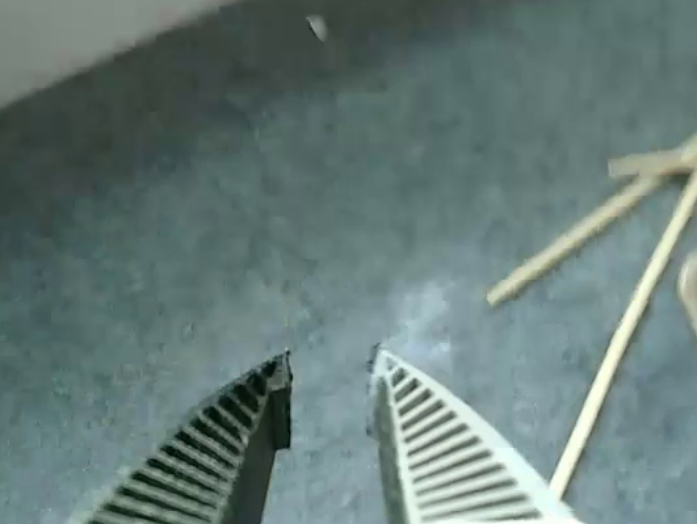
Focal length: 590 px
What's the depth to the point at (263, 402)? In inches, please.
4.5 inches
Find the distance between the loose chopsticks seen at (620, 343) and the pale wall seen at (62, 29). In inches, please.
14.0 inches
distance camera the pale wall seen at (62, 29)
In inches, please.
14.3 inches
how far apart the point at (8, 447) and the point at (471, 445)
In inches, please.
11.4 inches
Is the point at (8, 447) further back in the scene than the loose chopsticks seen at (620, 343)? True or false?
true
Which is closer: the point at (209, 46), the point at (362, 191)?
the point at (362, 191)
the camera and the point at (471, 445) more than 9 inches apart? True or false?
false
